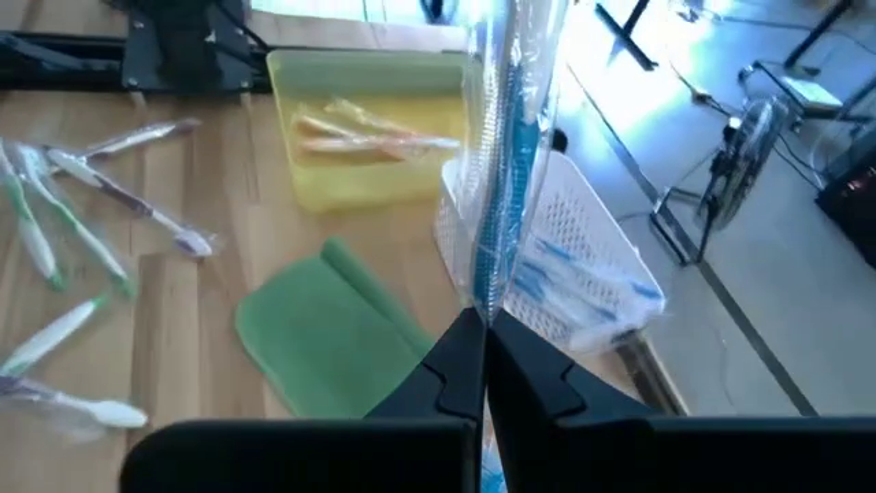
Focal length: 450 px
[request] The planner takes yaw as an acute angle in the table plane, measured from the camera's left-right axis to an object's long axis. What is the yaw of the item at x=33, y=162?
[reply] 45°
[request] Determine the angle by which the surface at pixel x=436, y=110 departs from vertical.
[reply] 90°
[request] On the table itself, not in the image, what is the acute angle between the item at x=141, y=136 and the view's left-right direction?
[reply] 45°
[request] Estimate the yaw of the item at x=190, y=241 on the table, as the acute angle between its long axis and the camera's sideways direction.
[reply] 28°
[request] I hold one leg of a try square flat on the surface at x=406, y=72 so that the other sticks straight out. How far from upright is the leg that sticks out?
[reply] 63°
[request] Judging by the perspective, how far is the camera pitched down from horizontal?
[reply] 52°
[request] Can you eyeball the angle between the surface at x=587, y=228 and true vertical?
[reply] 4°
